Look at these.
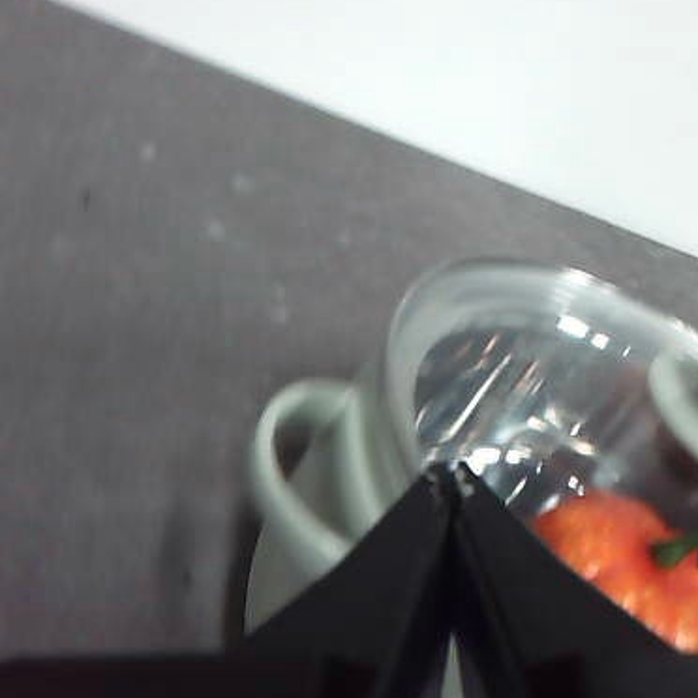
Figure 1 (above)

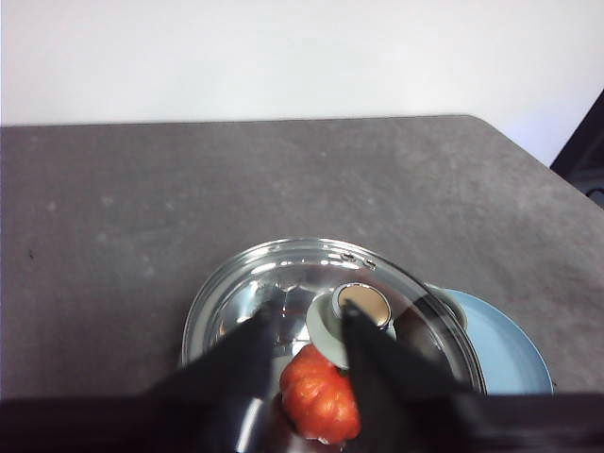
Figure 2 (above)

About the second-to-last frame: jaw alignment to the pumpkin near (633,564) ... right by 6.5 cm, down by 11.5 cm
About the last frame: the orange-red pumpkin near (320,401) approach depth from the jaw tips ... 15.0 cm
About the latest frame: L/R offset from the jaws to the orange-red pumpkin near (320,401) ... right by 0.9 cm
